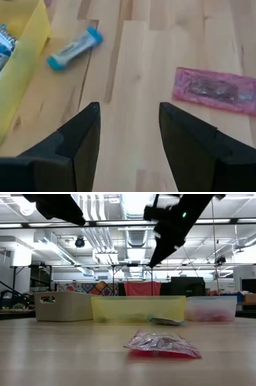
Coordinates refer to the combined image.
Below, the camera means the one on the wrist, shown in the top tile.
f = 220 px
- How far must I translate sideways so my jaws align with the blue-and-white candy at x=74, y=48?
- left by 0.068 m
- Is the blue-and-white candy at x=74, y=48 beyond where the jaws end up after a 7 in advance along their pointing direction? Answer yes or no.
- yes
